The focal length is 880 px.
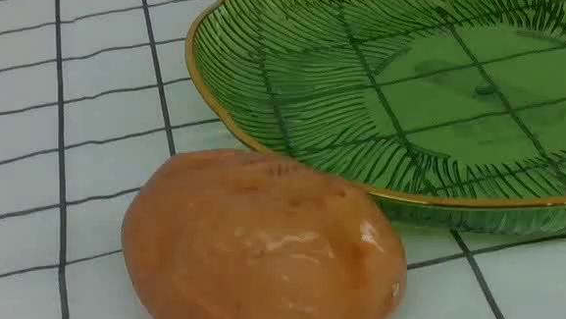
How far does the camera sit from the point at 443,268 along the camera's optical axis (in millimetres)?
309

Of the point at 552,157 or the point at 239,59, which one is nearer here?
the point at 552,157

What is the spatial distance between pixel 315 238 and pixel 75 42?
25.9cm

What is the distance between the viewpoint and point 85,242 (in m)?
0.34

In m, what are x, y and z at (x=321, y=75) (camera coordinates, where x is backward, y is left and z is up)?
(-0.414, -0.018, 0.039)

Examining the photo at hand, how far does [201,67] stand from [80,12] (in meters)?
0.16

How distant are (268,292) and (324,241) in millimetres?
22

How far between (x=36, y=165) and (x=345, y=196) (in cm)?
17.6

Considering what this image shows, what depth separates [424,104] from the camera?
0.39 m

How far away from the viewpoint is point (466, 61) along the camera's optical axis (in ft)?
1.35

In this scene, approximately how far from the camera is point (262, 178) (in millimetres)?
270

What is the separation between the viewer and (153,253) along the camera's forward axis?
0.28m

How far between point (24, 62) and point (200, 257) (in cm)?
23.8

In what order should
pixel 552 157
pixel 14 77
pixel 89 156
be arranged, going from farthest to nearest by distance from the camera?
pixel 14 77 > pixel 89 156 > pixel 552 157

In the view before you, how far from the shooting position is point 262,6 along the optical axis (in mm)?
429

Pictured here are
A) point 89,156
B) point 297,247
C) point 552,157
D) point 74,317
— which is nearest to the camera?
point 297,247

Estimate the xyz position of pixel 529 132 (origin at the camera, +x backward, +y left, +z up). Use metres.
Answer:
(-0.364, -0.100, 0.011)

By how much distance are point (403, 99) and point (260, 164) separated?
0.13 metres

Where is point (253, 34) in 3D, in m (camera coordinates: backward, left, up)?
(-0.419, 0.014, 0.057)

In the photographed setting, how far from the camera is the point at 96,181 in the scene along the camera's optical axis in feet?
1.22

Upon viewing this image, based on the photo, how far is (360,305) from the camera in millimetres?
259

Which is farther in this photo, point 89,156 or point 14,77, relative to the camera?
point 14,77

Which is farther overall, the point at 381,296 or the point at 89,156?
the point at 89,156
